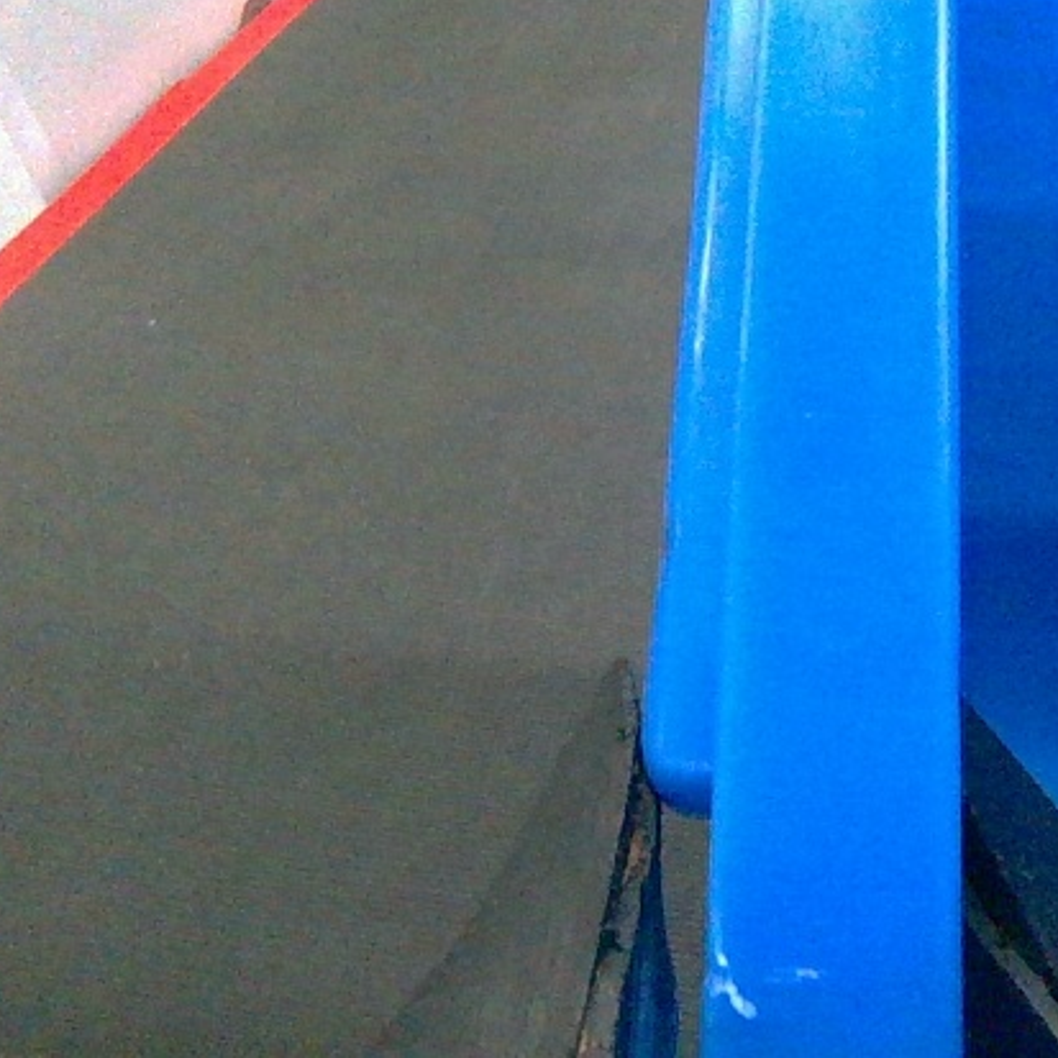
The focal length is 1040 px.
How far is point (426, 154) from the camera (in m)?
0.727
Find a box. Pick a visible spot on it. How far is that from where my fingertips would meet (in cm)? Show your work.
Where the fingertips would meet: pixel (772, 702), depth: about 10.0 cm
Box: pixel (836, 470), depth: about 6.9 cm
Ahead = object depth - fingertip depth = 6.9 - 10.0 = -3.1 cm
Right of the fingertips: about 0.1 cm
Down from the fingertips: about -2.2 cm
Distance = sqrt(ahead^2 + right^2 + down^2) = sqrt((-3.1)^2 + 0.1^2 + (-2.2)^2) = 3.8 cm
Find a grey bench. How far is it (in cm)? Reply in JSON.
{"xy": [277, 444], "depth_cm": 51.4}
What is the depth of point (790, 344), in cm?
7.1
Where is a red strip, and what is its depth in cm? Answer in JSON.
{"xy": [121, 162], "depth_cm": 75.4}
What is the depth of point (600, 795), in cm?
8.1
